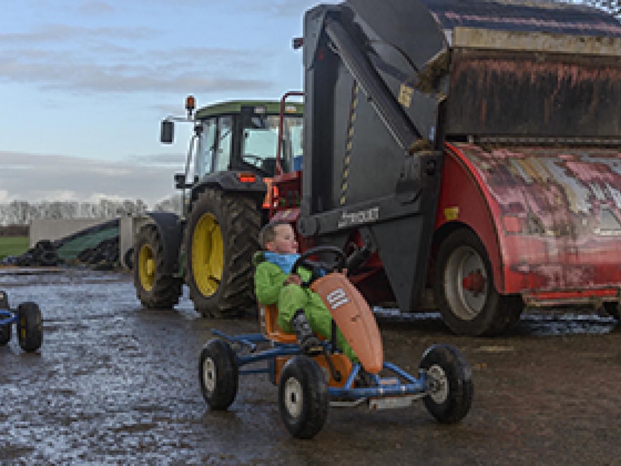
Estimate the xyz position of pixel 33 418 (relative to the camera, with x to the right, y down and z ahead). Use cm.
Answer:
(-156, 104, 495)

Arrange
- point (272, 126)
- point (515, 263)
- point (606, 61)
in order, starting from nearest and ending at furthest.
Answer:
point (515, 263) < point (606, 61) < point (272, 126)

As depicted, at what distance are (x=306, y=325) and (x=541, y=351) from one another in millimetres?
2826

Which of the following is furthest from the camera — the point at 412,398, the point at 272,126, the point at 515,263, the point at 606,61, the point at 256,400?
the point at 272,126

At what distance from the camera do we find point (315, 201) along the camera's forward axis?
9.64 m

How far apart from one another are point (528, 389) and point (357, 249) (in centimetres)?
364

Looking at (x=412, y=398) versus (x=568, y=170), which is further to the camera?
(x=568, y=170)

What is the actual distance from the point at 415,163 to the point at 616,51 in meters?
2.29

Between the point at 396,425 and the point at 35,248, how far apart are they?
86.7 ft

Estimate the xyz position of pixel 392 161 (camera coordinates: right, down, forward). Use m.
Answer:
(0.77, -0.67, 8.28)

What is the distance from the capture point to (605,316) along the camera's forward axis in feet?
32.2

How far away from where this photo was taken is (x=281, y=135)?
11.1 m

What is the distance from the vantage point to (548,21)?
28.3 feet

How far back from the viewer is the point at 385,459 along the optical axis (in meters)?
3.94

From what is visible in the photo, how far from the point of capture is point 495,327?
7.56m

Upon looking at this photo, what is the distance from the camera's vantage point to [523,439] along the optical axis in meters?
4.23

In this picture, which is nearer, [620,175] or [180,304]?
[620,175]

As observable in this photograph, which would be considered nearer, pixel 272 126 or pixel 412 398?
pixel 412 398

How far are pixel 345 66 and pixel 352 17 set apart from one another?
543 millimetres

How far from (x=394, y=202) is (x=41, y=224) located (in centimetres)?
3070

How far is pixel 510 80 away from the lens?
8.07m

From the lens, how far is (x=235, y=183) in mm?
10525

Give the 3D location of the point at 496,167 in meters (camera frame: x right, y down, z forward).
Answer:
(1.59, -0.57, 7.53)
